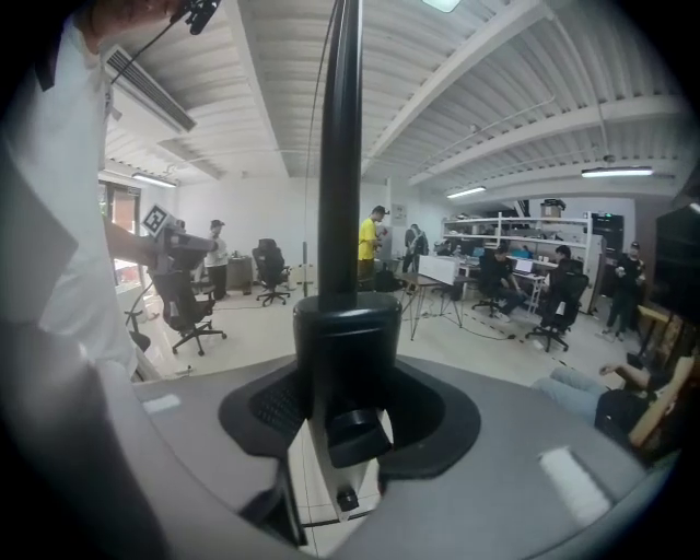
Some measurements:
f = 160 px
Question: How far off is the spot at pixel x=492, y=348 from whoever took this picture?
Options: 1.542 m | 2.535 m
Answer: 1.542 m

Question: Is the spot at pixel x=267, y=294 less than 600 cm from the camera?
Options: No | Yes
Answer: Yes

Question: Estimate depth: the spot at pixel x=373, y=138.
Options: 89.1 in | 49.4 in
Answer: 89.1 in

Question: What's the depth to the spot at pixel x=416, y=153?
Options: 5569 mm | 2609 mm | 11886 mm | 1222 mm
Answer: 2609 mm

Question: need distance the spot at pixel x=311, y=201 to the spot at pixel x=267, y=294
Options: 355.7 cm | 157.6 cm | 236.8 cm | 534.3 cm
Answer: 236.8 cm

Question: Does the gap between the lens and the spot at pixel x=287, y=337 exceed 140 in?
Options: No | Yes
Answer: No

